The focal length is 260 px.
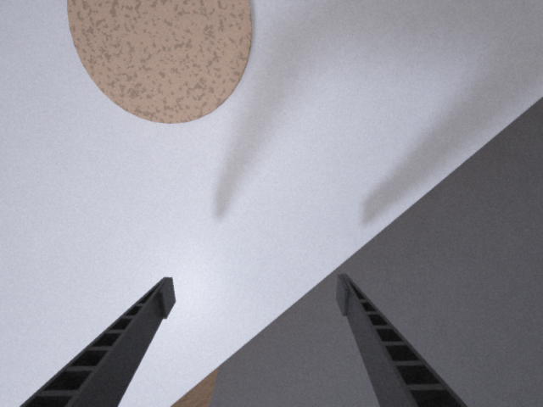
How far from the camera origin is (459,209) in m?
0.596

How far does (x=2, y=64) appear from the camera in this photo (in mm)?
152

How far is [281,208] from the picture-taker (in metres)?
0.171

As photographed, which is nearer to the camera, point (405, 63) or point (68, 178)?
point (405, 63)

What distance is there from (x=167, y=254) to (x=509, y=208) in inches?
24.41

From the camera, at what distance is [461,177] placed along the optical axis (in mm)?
664

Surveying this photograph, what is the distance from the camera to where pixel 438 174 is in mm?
160

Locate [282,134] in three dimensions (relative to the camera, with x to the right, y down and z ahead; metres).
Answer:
(0.007, -0.042, 0.157)

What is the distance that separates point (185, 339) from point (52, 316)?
10.8 cm

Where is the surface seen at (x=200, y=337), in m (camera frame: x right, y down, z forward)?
(-0.056, 0.106, 0.206)

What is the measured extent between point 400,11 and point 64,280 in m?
0.281

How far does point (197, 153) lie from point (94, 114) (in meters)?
0.066

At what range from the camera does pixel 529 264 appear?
1.328 feet

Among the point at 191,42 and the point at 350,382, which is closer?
the point at 191,42

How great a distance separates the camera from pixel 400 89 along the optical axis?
0.146 meters

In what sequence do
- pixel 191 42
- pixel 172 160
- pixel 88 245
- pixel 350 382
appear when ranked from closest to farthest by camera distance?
pixel 191 42 → pixel 172 160 → pixel 88 245 → pixel 350 382

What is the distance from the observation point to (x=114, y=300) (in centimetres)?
19.9
